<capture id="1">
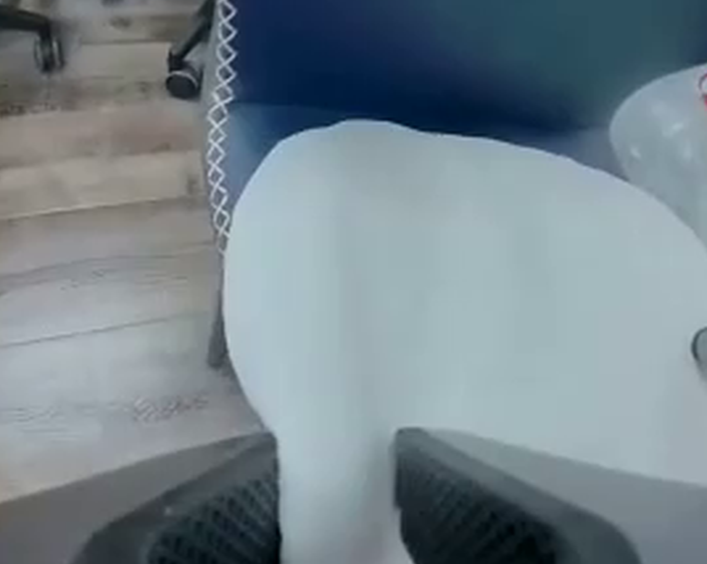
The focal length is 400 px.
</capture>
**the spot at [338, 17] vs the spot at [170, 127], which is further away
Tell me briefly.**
The spot at [170, 127] is further.

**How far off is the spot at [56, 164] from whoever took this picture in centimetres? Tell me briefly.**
Approximately 58.7 centimetres.

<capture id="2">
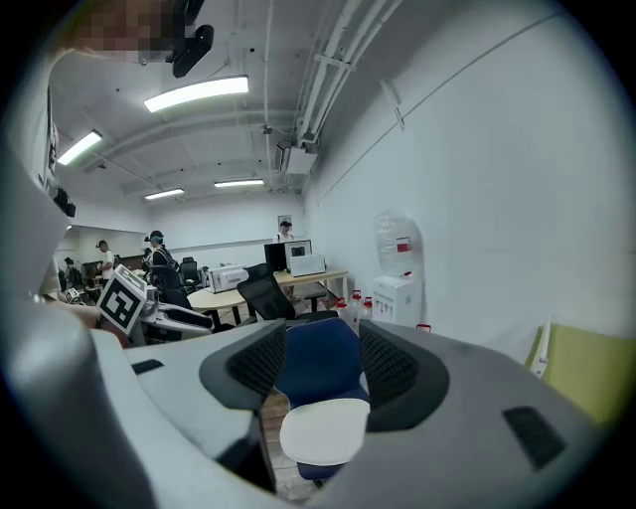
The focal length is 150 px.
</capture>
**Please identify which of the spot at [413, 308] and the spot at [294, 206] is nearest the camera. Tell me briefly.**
The spot at [413, 308] is closer.

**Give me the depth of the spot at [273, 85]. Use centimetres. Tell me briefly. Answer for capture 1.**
Approximately 18.1 centimetres.

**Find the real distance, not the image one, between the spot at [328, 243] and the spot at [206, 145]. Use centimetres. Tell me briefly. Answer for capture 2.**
Around 365.8 centimetres.

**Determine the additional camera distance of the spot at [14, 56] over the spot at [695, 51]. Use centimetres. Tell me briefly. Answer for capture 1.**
That's about 37.2 centimetres.

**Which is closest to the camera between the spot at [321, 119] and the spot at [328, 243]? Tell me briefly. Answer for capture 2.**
The closer one is the spot at [321, 119].

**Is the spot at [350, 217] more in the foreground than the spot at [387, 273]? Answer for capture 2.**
No

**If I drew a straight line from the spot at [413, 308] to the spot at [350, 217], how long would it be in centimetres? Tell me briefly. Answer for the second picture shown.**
~152.0 centimetres

